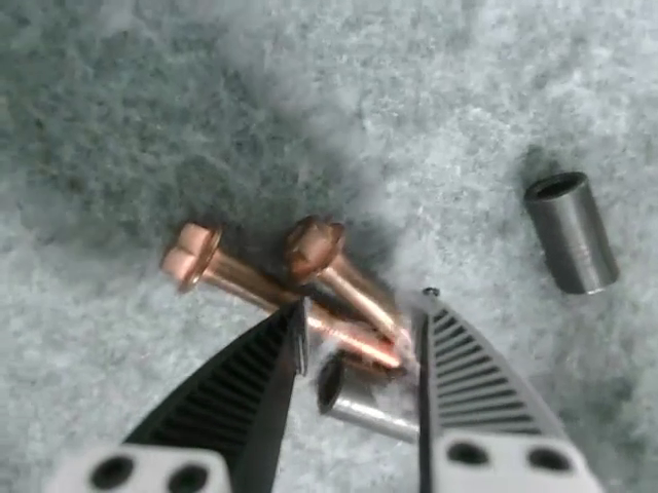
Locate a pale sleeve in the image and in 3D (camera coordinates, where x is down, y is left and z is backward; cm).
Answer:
[360, 403], at (4.5, -0.9, -13.3)

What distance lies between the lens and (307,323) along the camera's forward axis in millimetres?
126

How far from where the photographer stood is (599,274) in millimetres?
134

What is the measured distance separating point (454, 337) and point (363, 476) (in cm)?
6.6

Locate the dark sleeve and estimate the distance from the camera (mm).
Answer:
(572, 234), 132 mm

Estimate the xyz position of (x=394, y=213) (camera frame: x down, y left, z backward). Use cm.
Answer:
(-0.9, -1.9, -13.3)

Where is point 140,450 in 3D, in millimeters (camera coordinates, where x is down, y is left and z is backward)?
(33, 31, -76)

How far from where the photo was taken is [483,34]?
12.9cm

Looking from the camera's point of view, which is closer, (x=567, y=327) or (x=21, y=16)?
(x=21, y=16)

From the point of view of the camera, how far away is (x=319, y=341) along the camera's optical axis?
5.30 inches

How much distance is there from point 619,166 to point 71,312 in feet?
0.540

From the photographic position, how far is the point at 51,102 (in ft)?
0.359

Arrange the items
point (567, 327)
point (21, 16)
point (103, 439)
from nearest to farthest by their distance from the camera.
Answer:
point (21, 16) → point (103, 439) → point (567, 327)

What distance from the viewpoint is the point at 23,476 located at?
124mm

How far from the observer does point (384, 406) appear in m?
0.136

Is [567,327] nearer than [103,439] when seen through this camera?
No

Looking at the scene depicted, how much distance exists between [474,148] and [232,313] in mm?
83

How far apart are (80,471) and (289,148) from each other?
8.5 cm

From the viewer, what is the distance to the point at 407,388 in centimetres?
13.9
